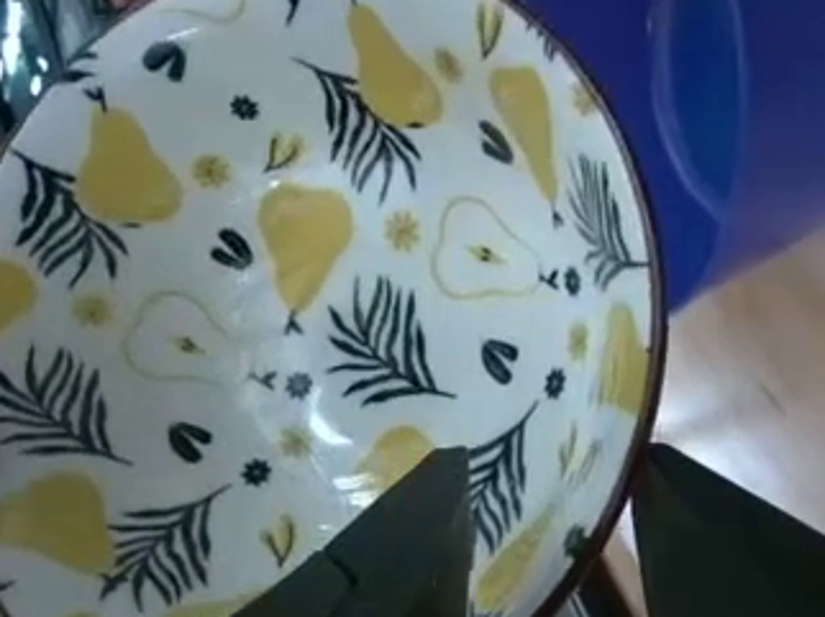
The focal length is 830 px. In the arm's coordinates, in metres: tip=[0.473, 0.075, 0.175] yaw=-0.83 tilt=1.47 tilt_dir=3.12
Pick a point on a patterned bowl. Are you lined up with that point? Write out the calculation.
Patterned bowl: pixel (298, 311)
Where the gripper would land if lowered vertically: (582, 485)
Gap right in the image ≈ -0.056 m
Gap up in the image ≈ -0.046 m (measured in the arm's xy plane; from this camera angle, the point appears above the landing spot)
Image right, in the arm's axes = (cos(yaw), sin(yaw)) = (cos(-0.83), sin(-0.83)) = (0.675, -0.738)
Image up, in the arm's axes = (-sin(yaw), cos(yaw)) = (0.738, 0.675)
Move = gap right * image right + gap up * image up = -0.056 * (0.675, -0.738) + (-0.046) * (0.738, 0.675) = (-0.072, 0.010) m
Goal = tip + move = (0.473, 0.075) + (-0.072, 0.010) = (0.401, 0.085) m
Distance to move = sqrt((-0.072)^2 + 0.010^2) = 0.073 m
Lined up (within 0.02 m)? 0.073 >= 0.02, so no
